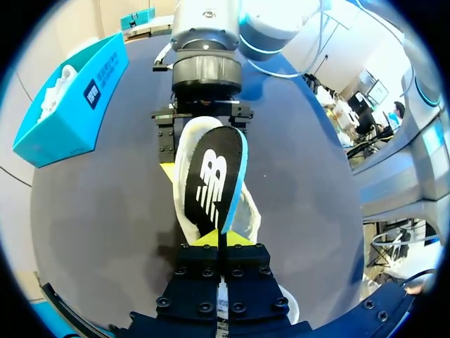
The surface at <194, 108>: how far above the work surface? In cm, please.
9.5 centimetres
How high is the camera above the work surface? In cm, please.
23.3 centimetres
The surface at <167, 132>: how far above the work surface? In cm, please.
7.4 centimetres
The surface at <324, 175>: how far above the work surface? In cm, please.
0.0 centimetres
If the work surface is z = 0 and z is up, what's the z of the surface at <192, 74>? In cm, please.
16.5 centimetres
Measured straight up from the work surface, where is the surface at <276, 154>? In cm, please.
0.0 centimetres
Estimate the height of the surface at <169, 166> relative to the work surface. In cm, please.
5.2 centimetres
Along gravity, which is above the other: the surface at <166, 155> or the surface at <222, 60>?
the surface at <222, 60>
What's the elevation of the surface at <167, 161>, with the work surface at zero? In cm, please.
5.8 centimetres
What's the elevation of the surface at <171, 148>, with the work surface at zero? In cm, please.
6.5 centimetres
